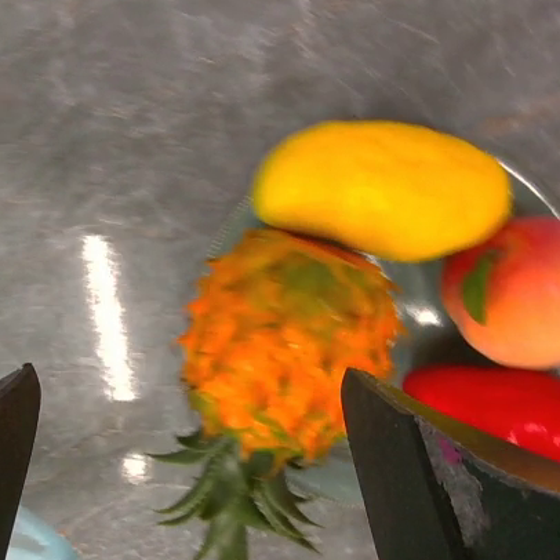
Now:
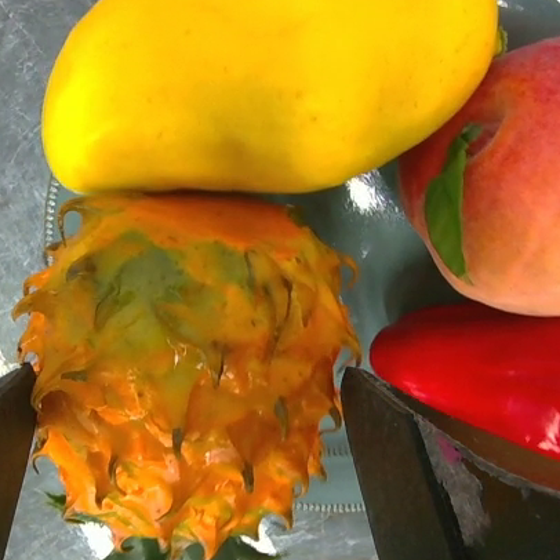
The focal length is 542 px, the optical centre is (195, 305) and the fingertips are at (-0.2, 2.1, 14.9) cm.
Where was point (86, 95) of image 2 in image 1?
[297, 168]
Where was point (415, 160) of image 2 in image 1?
[457, 263]
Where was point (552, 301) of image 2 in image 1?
[522, 351]
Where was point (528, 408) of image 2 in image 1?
[500, 419]
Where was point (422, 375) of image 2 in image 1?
[439, 395]
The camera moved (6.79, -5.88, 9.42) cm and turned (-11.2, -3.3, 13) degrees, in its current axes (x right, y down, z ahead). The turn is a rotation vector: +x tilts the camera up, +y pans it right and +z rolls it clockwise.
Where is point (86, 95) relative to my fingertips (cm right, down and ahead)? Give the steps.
Match in image 1: (297, 168)
Lens distortion: small
Corrected for the turn = (297, 168) rotated by (11.2, 3.3, -13) degrees = (289, 21)
Shift in x = 289 - 86 = 203 px
Pixels from centre = 289 - 195 = 94 px
Depth = (focal length * move right - pixels from centre * move ahead) / shift = (542 * 6.79 - 94 * 9.42) / 203 = (3680.18 - 885.48) / 203 = 2794.7 / 203 = 13.8 cm
Right of the camera = (x - centre x) * depth / focal length = (86 - 195) * 13.8 / 542 = -2.8 cm
Down from the camera = (y - centre y) * depth / focal length = (95 - 305) * 13.8 / 542 = -5.3 cm
Offset = (right, down, depth) - fingertips = (-2.8, -5.3, 13.8) - (-0.2, 2.1, 14.9) = (-2.6, -7.4, -1.1) cm
Is that point where the fingertips would close? no
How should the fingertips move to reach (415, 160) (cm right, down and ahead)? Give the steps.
Match in image 1: (457, 263)
Lens distortion: small
Corrected for the turn = (457, 263) rotated by (11.2, 3.3, -13) degrees = (480, 84)
Shift in y = 84 - 160 = -76 px
Pixels from centre = 84 - 305 = -221 px
Depth = (focal length * move down - pixels from centre * move ahead) / shift = (542 * (-5.88) - (-221) * 9.42) / (-76) = (-3186.96 - (-2081.82)) / (-76) = -1105.14 / (-76) = 14.5 cm
Right of the camera = (x - centre x) * depth / focal length = (415 - 195) * 14.5 / 542 = 5.9 cm
Down from the camera = (y - centre y) * depth / focal length = (160 - 305) * 14.5 / 542 = -3.9 cm
Offset = (right, down, depth) - fingertips = (5.9, -3.9, 14.5) - (-0.2, 2.1, 14.9) = (6.1, -6.0, -0.4) cm
Is that point where the fingertips would close? no
